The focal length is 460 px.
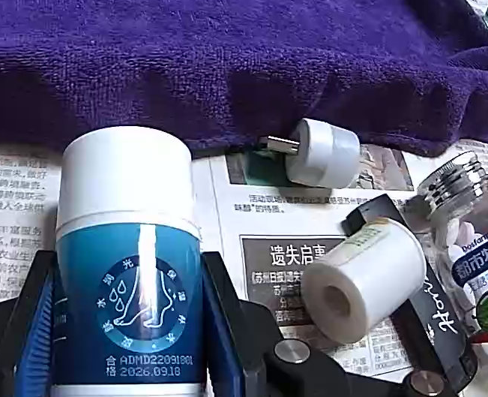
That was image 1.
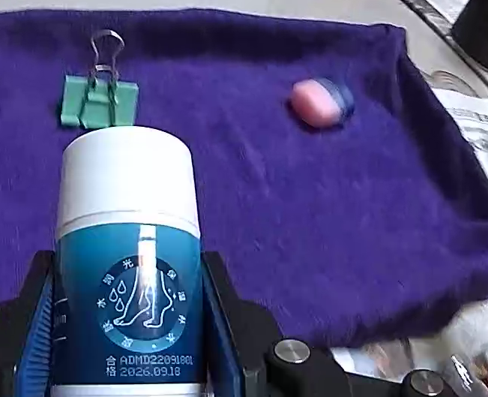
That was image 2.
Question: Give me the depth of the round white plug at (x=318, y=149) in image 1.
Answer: 15 centimetres

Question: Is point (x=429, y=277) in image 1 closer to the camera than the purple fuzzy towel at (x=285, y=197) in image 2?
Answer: yes

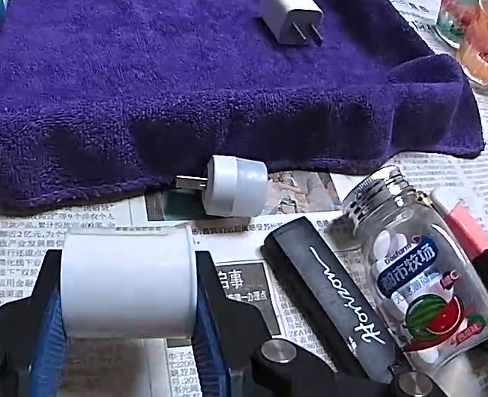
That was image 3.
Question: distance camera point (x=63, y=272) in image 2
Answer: 9 centimetres

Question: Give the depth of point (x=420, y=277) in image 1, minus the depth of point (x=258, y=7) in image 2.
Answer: -24 centimetres

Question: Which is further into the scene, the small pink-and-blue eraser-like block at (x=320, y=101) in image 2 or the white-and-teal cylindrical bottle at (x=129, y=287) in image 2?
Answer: the small pink-and-blue eraser-like block

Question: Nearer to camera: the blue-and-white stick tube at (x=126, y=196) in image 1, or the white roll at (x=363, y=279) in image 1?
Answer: the blue-and-white stick tube

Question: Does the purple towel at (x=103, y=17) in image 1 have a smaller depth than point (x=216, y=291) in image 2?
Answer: no

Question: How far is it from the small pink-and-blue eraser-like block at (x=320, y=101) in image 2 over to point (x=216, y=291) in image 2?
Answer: 21 centimetres

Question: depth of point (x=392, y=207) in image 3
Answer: 17 centimetres

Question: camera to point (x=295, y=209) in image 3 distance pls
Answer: 19 centimetres

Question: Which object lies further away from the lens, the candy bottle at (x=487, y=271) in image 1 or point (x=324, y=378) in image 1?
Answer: the candy bottle at (x=487, y=271) in image 1

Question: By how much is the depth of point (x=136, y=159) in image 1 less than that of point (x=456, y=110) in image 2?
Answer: 28 centimetres

